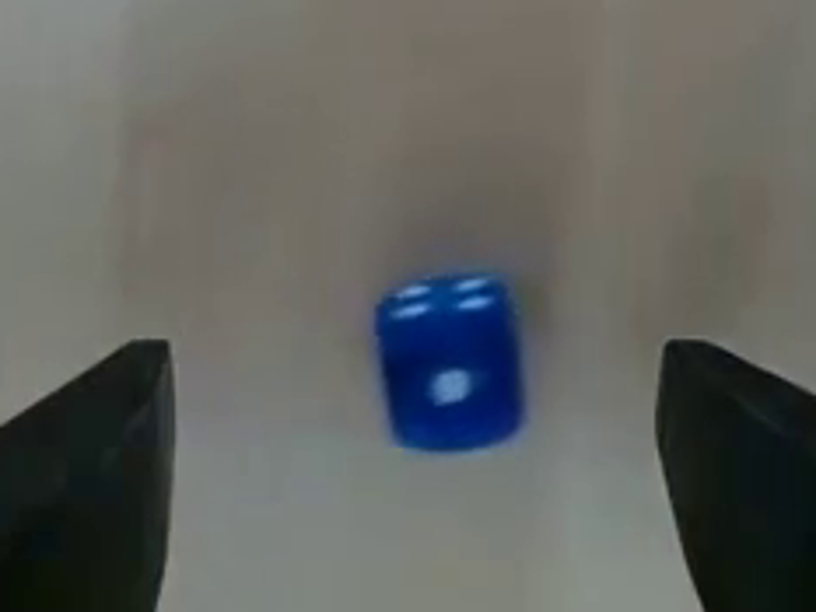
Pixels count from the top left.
How far should the jaws open to grab the tiny blue die in mm? Just the number. Answer: 14
What's the depth to the tiny blue die in mm? Just the number. Answer: 119
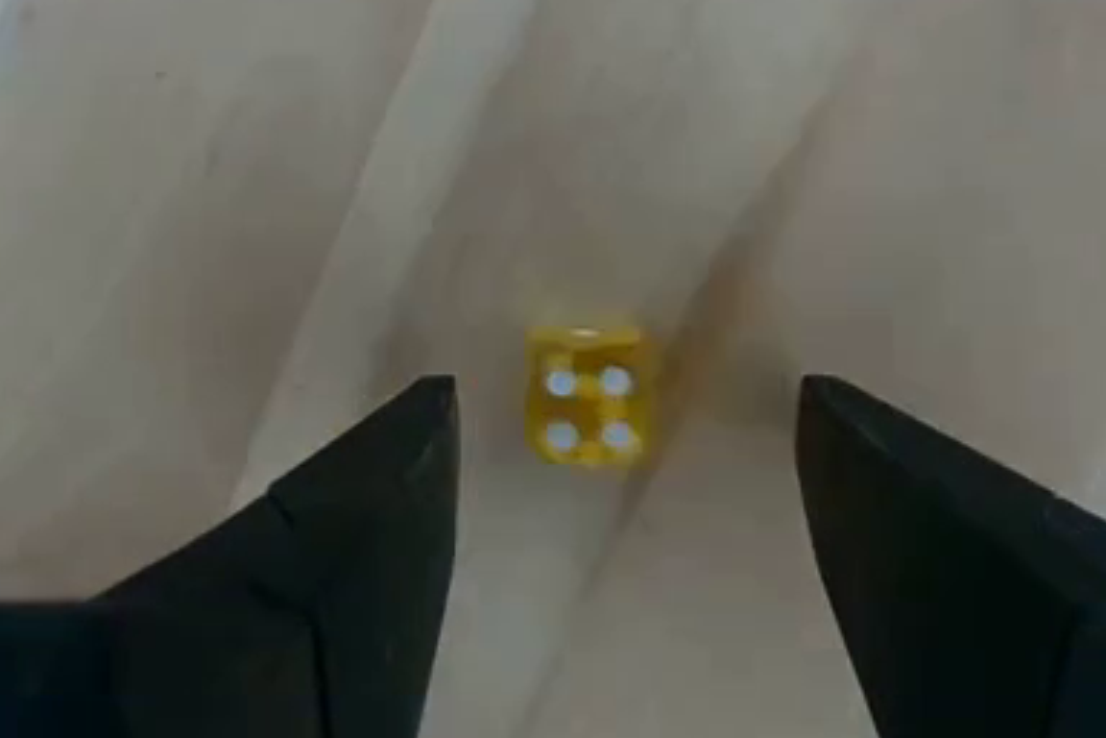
How far should the jaws open to grab the tiny yellow die in mm? Just the number. Answer: 15
What's the depth to the tiny yellow die in mm? Just the number. Answer: 109
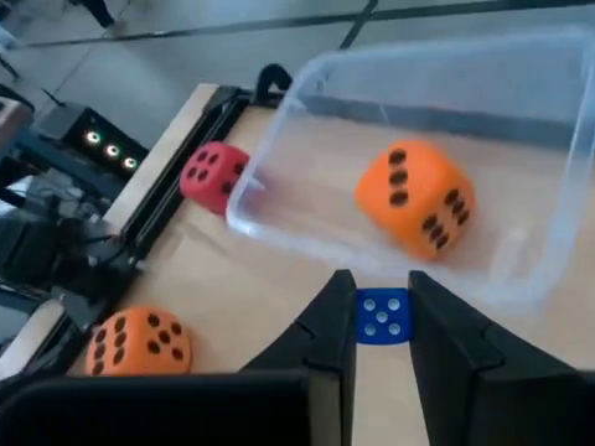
How far should the jaws open to grab the orange die at <417, 197> in mm? Just the number. Answer: 109
What's the depth to the tiny blue die at <383, 315> in mm? Just the number. Answer: 97
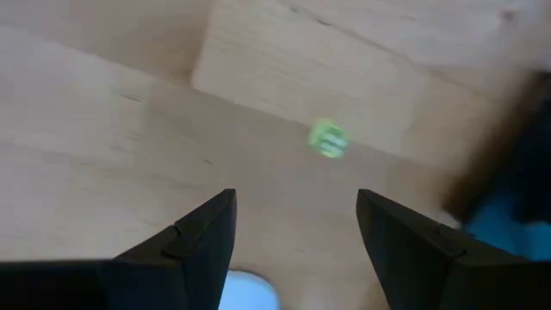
How far should the jaws open to grab the tiny green die in mm? Just the number. Answer: 17
What's the depth to the tiny green die in mm? Just the number. Answer: 150
